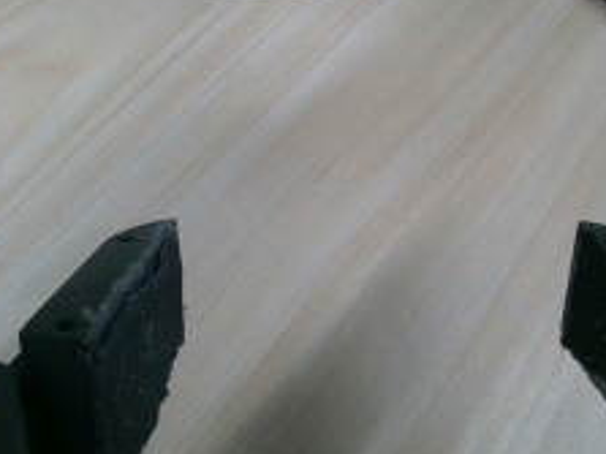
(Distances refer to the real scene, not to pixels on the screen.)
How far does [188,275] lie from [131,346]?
7.2cm

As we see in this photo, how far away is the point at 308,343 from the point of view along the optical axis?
14.7cm

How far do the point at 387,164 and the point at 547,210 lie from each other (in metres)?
0.05

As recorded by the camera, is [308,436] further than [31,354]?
Yes

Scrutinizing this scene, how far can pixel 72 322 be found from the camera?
0.230ft

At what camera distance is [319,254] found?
0.517ft

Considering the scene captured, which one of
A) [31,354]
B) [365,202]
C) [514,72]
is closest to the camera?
[31,354]

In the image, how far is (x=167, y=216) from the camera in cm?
15.6

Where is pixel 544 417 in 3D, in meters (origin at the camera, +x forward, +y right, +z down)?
(0.147, 0.061, 0.048)

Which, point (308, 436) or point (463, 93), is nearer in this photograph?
point (308, 436)

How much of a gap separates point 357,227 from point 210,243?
0.131ft

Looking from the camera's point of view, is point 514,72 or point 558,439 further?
point 514,72

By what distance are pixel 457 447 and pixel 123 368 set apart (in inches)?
3.76

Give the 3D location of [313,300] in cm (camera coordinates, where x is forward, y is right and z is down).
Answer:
(15.2, 0.3, 1.9)

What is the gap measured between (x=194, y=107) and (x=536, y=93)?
109 mm

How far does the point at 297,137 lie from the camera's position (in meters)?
0.17

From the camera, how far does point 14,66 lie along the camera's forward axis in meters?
0.17

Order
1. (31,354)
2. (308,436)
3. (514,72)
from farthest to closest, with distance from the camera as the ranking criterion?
(514,72) → (308,436) → (31,354)

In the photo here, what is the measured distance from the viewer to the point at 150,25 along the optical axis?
0.594 feet

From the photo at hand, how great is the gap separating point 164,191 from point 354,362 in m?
0.07

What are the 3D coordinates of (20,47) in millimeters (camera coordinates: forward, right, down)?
(172, -81, -52)

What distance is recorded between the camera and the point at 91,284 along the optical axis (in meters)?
0.08

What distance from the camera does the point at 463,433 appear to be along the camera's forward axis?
143 mm
